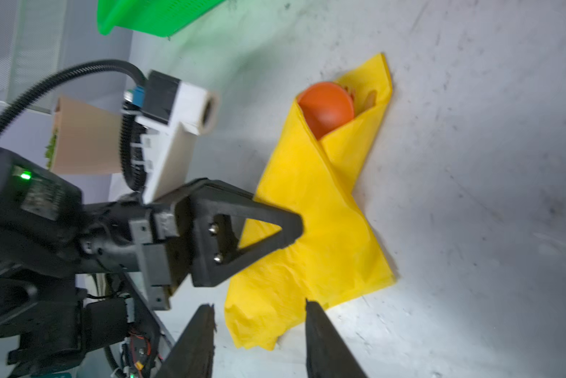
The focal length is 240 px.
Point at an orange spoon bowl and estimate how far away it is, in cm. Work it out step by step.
Pixel: (326, 111)
Opposite edges: (305, 118), (348, 93)
Apparent span = √((348 − 305)² + (118 − 93)²) = 50 px
Actual span ≈ 3.1 cm
Depth = focal length × actual span / apparent span = 240 × 3.1 / 50 = 14.9 cm
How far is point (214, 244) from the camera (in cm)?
17.2
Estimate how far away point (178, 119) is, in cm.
16.6
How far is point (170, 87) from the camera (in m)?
0.17
